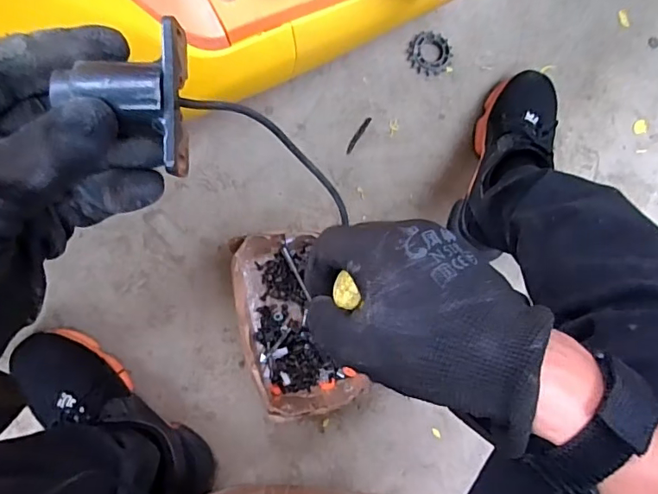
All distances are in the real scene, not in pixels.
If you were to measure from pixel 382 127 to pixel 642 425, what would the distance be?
0.571 meters

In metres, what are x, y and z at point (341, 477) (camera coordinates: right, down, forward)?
(0.016, 0.301, 0.644)

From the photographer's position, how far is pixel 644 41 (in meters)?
0.772

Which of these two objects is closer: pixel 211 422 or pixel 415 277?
pixel 415 277

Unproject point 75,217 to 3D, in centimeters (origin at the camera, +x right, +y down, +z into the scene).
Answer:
(-11.5, -1.3, 22.3)

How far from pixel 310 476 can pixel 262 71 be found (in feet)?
1.630

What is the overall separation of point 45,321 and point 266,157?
35.4 cm

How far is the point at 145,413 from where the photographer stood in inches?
21.78

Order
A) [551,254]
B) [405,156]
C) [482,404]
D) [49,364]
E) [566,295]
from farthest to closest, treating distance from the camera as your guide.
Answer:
[405,156]
[49,364]
[551,254]
[566,295]
[482,404]

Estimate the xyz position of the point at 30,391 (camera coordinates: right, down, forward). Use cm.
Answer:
(-34.6, 16.8, 57.2)

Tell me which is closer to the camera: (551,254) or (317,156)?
(551,254)

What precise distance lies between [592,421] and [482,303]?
60 mm

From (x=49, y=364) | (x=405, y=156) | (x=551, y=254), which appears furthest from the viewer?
(x=405, y=156)

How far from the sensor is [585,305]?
0.350m

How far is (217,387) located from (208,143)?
0.325 meters

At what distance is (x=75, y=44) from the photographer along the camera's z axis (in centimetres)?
19.7

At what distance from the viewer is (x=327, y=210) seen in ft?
2.222

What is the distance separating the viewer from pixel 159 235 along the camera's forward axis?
0.659 meters

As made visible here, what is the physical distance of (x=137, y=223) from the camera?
2.148 feet

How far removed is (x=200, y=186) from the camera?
26.21 inches

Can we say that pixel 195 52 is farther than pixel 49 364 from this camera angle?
No

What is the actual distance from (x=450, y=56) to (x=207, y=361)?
1.806 ft

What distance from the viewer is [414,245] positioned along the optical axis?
0.758 ft
